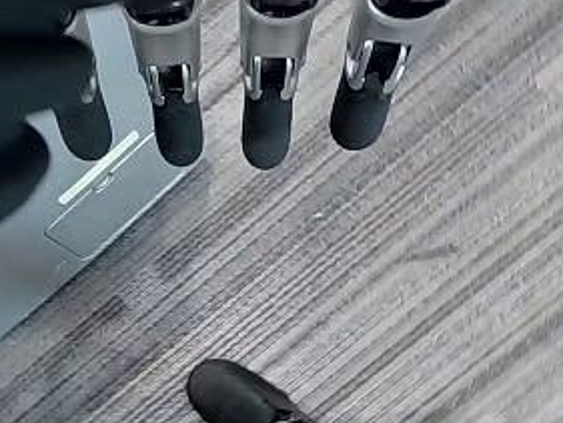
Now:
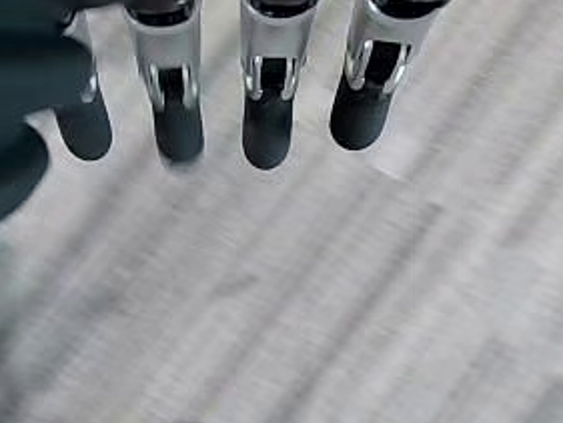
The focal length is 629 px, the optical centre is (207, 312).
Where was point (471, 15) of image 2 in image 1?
out of view
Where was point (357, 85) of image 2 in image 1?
on the gripper
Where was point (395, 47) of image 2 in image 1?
on the gripper
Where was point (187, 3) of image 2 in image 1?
on the gripper
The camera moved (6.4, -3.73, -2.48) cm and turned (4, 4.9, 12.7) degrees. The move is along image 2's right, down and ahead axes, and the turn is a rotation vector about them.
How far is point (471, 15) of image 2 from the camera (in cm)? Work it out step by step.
In image 1: out of view, so can't triangulate
Estimated depth ≈ 65.0 cm
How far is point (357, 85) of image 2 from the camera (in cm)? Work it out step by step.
In image 1: it moves with the camera, so can't triangulate
Estimated depth ≈ 16.1 cm
